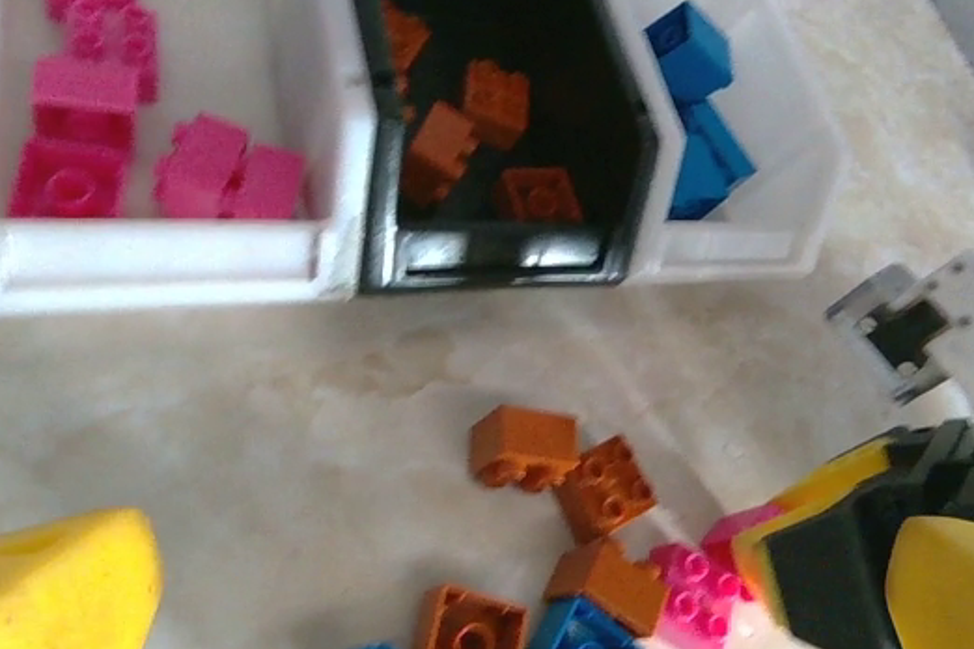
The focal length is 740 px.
Input: If this photo were converted to a disparity image with closer points shown lighter, which would be darker, the blue brick at (689, 45) or the orange brick at (469, 640)? Answer in JSON.
Output: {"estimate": "the blue brick"}
Input: In top-left-origin pixel coordinates, is the y of the blue brick at (689, 45) minus the y of the orange brick at (469, 640) negative or positive? Answer in JSON.
Output: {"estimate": "negative"}
Input: Swiping on a touchscreen showing this image from the orange brick at (469, 640) straight over to the blue brick at (689, 45), would the swipe go left or right? Answer in JSON.
Output: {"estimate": "right"}
Input: Suppose the blue brick at (689, 45) and the orange brick at (469, 640) swapped positions. From the camera's view, which side of the orange brick at (469, 640) would the blue brick at (689, 45) sit on, left or right? Answer in JSON.
Output: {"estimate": "left"}
